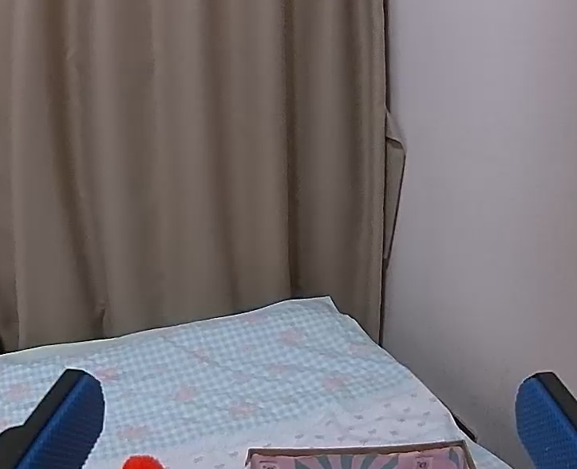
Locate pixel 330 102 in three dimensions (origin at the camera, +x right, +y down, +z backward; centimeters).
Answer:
(9.5, -30.0, -109.0)

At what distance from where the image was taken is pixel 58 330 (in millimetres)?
1057

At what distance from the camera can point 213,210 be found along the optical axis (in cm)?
108.8

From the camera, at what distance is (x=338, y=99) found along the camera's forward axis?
108.2cm

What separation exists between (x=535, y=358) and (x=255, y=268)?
67.4cm

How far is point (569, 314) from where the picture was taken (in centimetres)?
67.7

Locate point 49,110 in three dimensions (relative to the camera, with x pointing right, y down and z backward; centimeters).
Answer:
(-49.8, -25.6, -91.1)

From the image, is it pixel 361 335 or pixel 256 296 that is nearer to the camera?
pixel 361 335

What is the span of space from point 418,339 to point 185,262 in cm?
57.1

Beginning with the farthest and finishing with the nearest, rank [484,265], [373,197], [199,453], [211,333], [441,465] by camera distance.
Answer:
[373,197] → [211,333] → [484,265] → [199,453] → [441,465]

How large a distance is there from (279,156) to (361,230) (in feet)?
0.91

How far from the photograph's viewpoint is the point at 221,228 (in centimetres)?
111.5

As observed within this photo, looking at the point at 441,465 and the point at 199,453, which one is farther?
the point at 199,453

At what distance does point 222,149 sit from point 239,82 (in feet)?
0.50

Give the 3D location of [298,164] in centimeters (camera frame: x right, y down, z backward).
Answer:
(2.2, -16.6, -115.4)

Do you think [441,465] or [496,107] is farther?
[496,107]

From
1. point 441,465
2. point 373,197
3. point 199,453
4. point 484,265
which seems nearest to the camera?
point 441,465

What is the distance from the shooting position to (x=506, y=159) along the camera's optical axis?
2.518ft

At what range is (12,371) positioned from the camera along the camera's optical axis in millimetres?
854

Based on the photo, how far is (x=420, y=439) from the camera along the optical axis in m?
0.74

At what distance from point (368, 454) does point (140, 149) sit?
2.489 ft

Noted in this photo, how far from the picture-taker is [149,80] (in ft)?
3.22

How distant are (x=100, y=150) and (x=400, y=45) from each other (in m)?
0.68
